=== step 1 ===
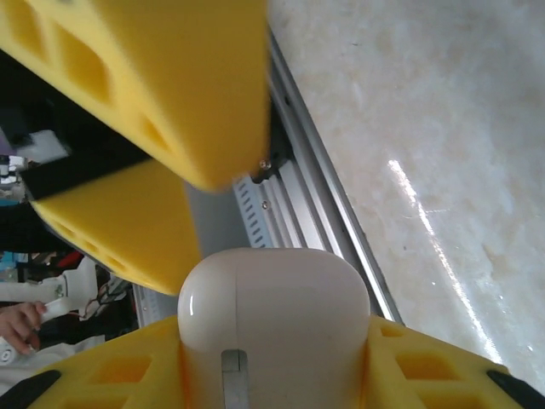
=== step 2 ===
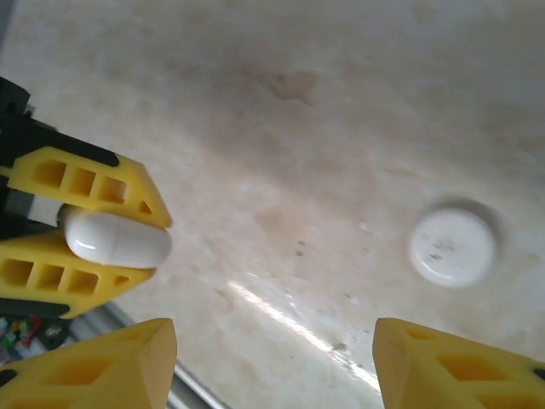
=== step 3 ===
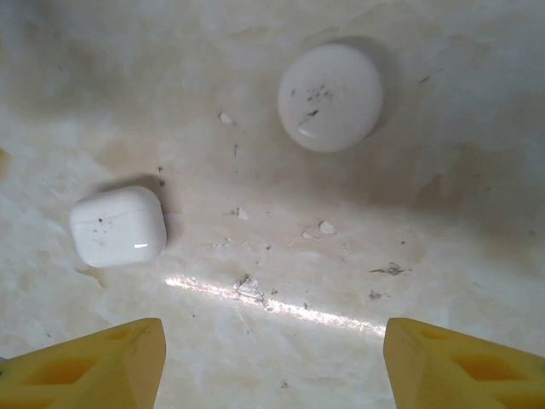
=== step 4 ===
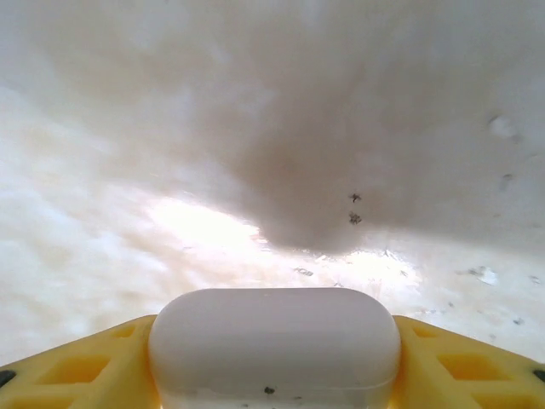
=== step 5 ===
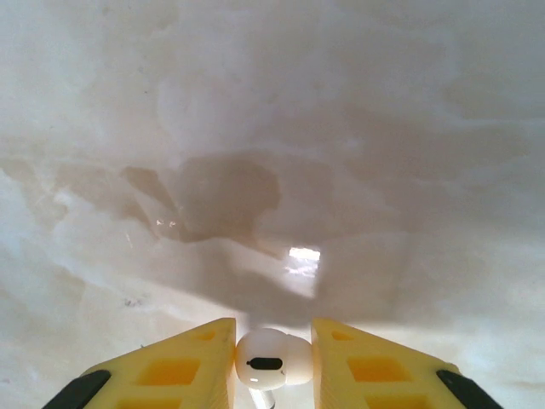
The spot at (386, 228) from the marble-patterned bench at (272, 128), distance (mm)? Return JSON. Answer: {"estimate_mm": 37}
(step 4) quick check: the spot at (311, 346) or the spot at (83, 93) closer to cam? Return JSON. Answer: {"estimate": "spot at (311, 346)"}
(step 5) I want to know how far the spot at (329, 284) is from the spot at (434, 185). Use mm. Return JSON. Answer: {"estimate_mm": 37}
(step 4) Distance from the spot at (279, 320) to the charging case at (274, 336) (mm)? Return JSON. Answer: {"estimate_mm": 4}
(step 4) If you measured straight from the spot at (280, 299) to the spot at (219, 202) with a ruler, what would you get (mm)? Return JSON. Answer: {"estimate_mm": 65}
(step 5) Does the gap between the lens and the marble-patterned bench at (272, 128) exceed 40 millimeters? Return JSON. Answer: {"estimate": true}
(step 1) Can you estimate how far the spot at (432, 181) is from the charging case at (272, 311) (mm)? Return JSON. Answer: {"estimate_mm": 233}
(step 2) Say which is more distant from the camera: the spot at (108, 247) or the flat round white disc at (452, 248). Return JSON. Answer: {"estimate": "flat round white disc at (452, 248)"}
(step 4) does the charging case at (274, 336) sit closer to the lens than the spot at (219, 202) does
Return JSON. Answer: {"estimate": true}
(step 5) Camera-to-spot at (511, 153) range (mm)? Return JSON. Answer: {"estimate_mm": 70}
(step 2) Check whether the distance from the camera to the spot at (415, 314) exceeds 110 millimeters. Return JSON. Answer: {"estimate": true}
